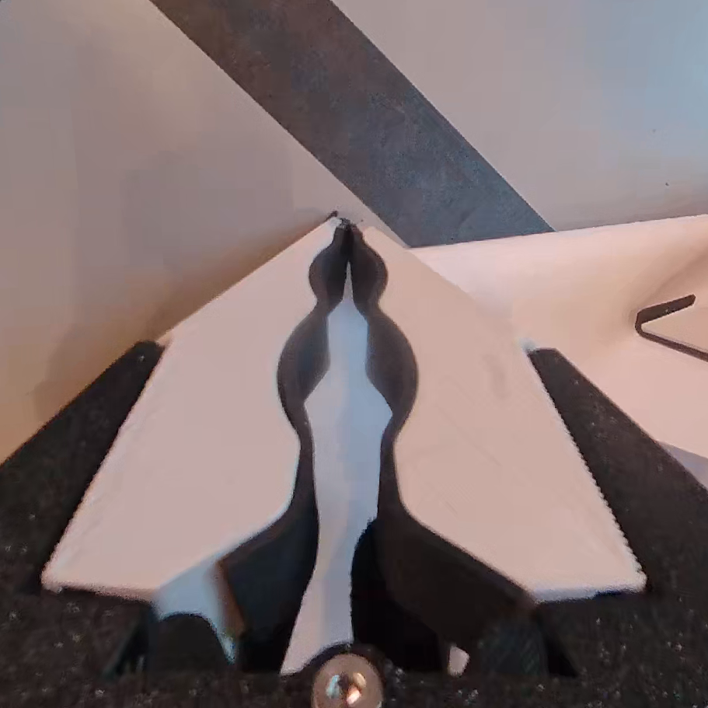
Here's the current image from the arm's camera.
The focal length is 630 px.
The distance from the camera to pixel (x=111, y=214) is 14.2 centimeters.
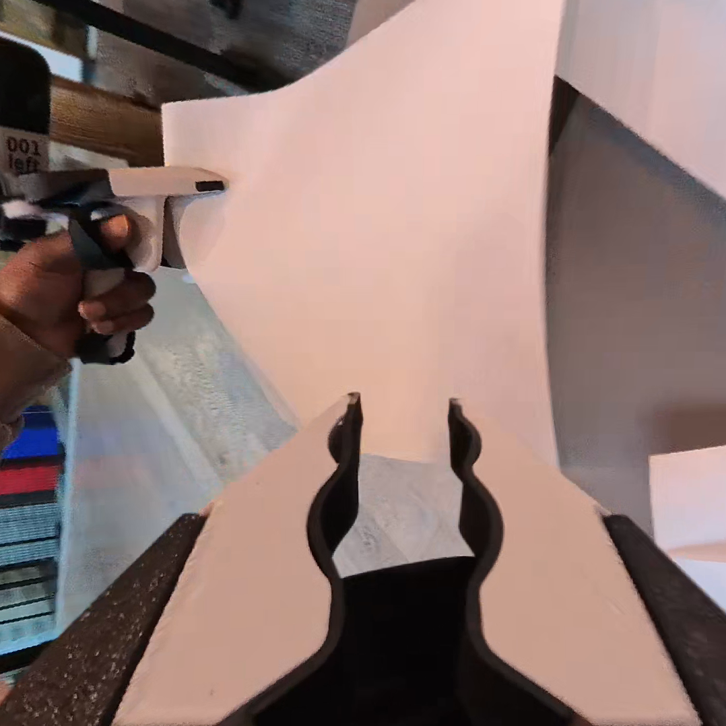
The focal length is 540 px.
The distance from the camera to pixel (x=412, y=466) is 127.3 centimeters.
